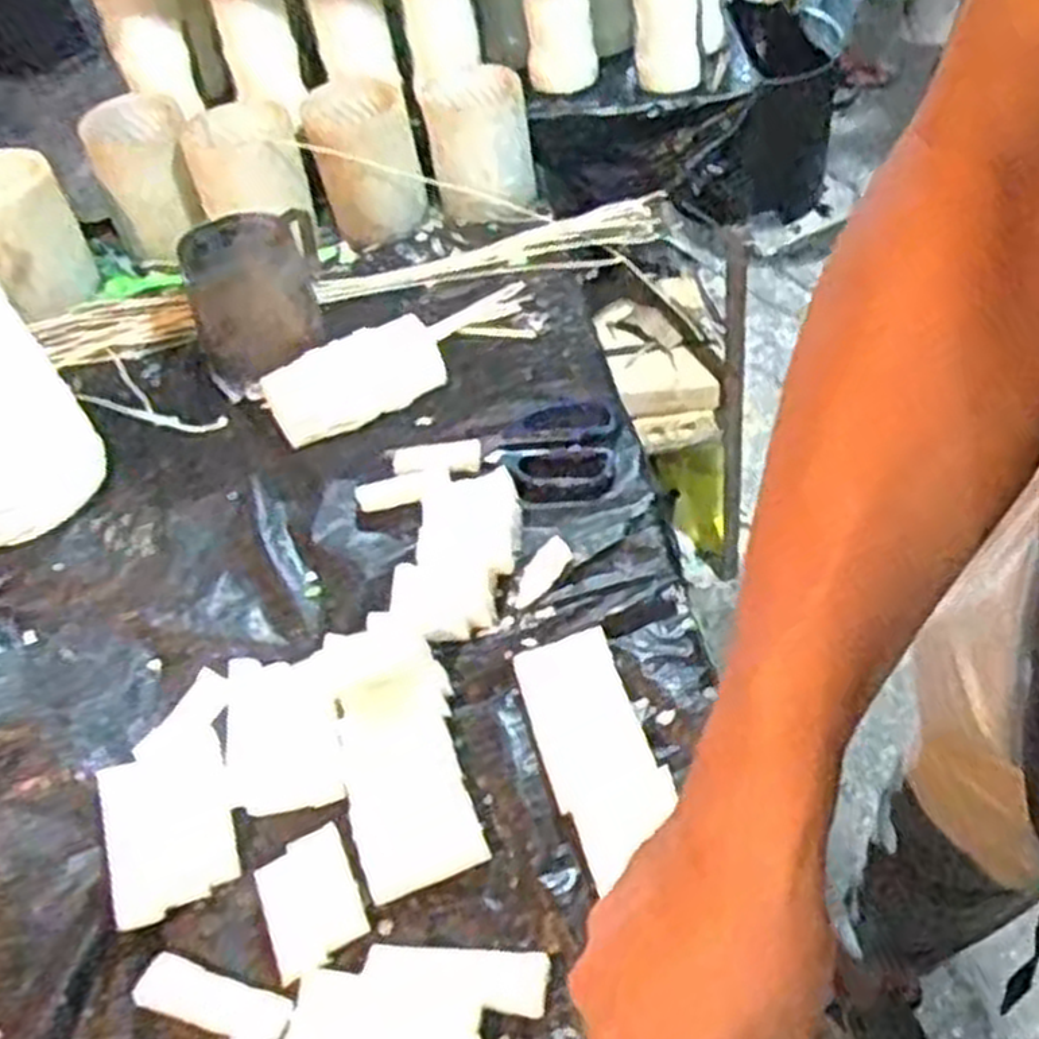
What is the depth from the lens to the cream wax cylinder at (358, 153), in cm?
94.8
